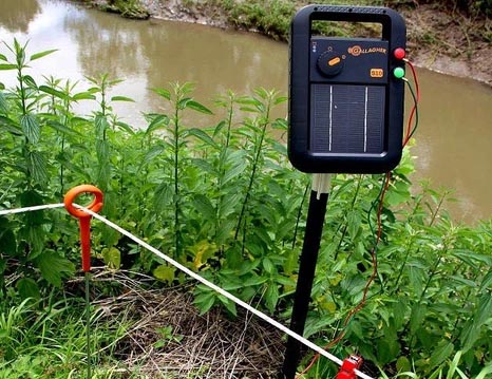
In the comparison between the solar electric fence charger near (345, 92) and point (257, 280), the closer to the camera is the solar electric fence charger near (345, 92).
The distance between the lens and the stem of plant near (176, 185) is 1.97m.
Depth-wise, of point (302, 23) and point (71, 294), the nearer is point (302, 23).
Going straight from the solar electric fence charger near (345, 92) to the stem of plant near (176, 185) covers 0.62m.
As the crow flies, point (302, 23) to the green leaf near (54, 267) is 0.82m.
From the lens, the green leaf near (54, 267) is about 1.90m away.
